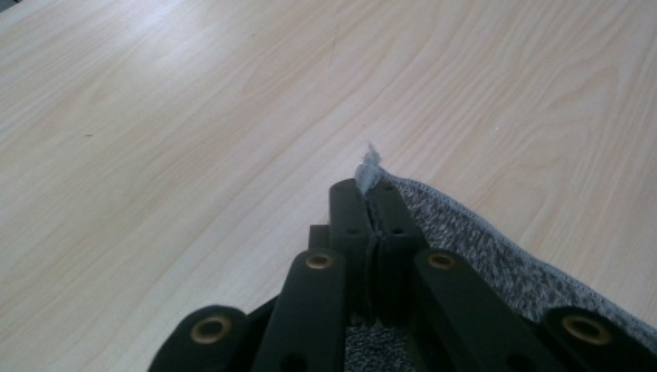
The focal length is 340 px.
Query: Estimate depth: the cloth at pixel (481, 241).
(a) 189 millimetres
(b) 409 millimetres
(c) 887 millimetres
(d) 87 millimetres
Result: a
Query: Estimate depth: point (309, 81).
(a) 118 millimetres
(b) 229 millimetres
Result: b
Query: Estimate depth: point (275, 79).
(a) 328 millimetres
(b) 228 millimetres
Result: b
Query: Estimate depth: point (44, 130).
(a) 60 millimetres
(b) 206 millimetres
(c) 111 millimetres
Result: b
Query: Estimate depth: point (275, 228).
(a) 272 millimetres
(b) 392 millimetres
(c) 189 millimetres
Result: c
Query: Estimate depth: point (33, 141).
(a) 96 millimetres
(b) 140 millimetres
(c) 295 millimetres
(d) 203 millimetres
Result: d
